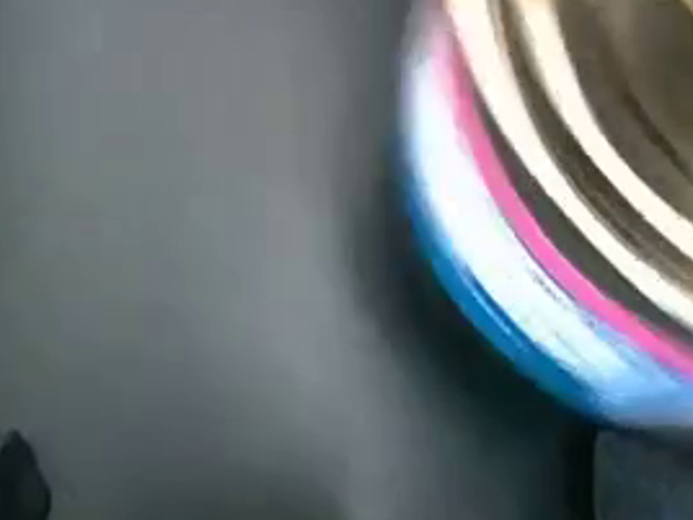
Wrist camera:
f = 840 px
Pixel x=148, y=347 is at a depth of 10.7 centimetres.
The estimated depth of pixel x=327, y=288 from the camera is 11.3 centimetres.
Pixel x=68, y=402 and pixel x=53, y=205 sit about 2.7 centimetres from each other.
The depth of pixel x=404, y=78 is 12.3 centimetres.
